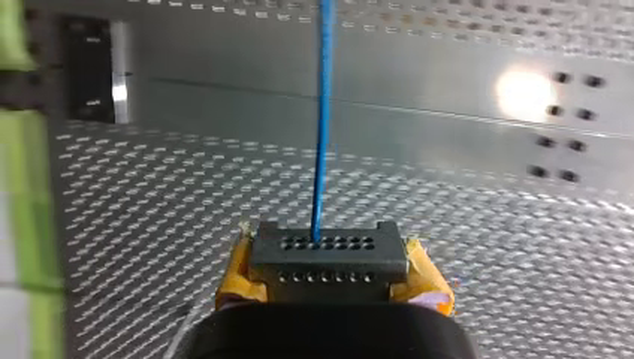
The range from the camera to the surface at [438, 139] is 17.3 inches.
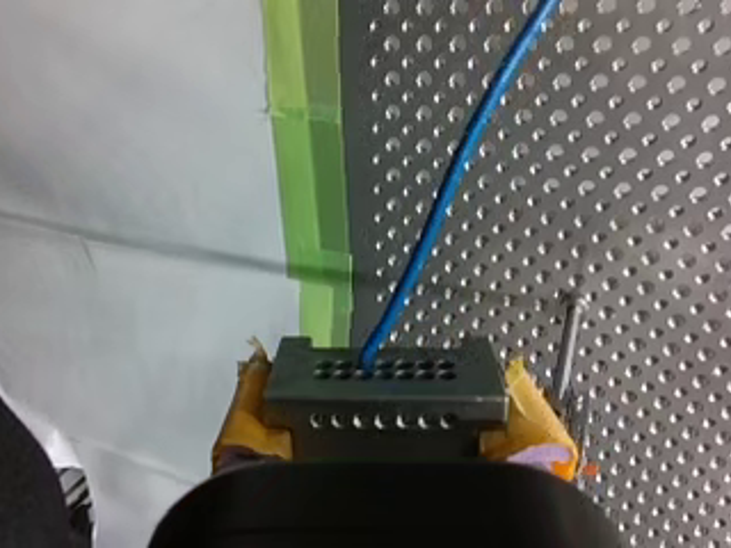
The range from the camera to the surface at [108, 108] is 19.9 inches.
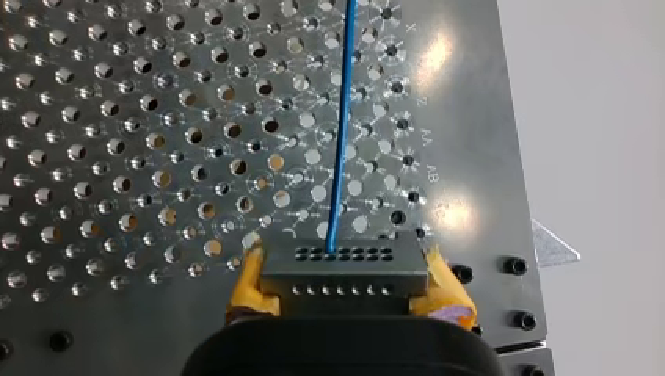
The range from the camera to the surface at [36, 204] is 9.6 inches.
